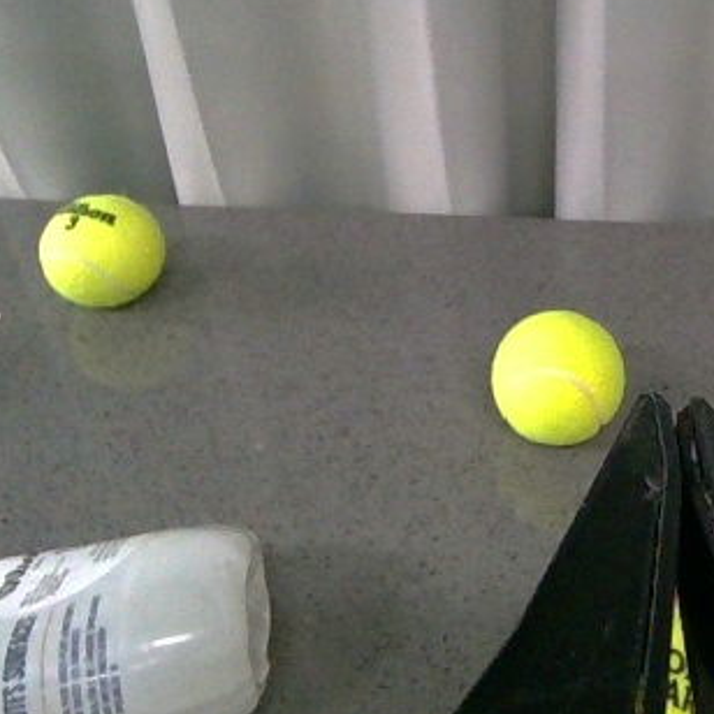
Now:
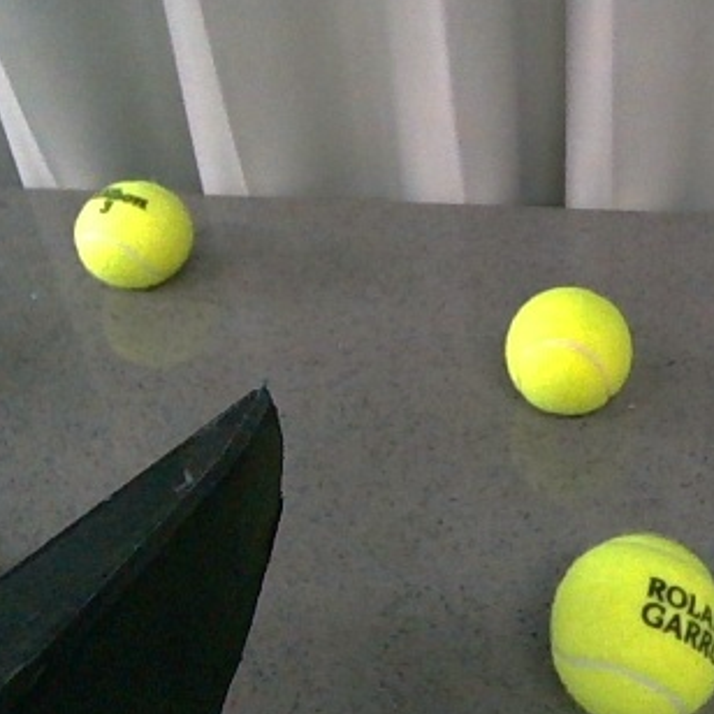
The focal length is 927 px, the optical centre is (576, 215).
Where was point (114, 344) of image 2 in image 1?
[81, 367]
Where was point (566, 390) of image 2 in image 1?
[556, 421]
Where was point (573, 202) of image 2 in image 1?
[564, 213]
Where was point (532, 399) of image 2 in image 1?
[519, 429]
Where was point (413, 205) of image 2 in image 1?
[397, 216]
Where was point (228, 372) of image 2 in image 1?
[200, 398]
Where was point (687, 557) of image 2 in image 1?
hidden
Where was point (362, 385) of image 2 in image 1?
[341, 413]
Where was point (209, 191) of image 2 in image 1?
[185, 201]
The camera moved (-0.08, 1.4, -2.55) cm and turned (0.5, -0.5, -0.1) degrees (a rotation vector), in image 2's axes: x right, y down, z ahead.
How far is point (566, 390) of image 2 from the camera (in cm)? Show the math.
Same point in image 1: (556, 421)
Lens distortion: small
Without the rotation = (556, 421) rotated by (-0.5, 0.5, 0.1) degrees = (564, 429)
Parallax in y = 429 − 390 = 39 px
Pixels from centre = 429 − 215 = 214 px
Depth = (focal length × move down − pixels from centre × move ahead) / parallax = (927 × 1.4 − 214 × (-2.55)) / 39 = (1297.8 − (-545.7)) / 39 = 1843.5 / 39 = 47.3 cm
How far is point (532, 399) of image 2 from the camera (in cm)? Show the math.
Same point in image 1: (519, 429)
Lens distortion: small
Without the rotation = (519, 429) rotated by (-0.5, 0.5, 0.1) degrees = (527, 437)
Parallax in y = 437 − 399 = 38 px
Pixels from centre = 437 − 215 = 222 px
Depth = (focal length × move down − pixels from centre × move ahead) / parallax = (927 × 1.4 − 222 × (-2.55)) / 38 = (1297.8 − (-566.1)) / 38 = 1863.9 / 38 = 49.1 cm
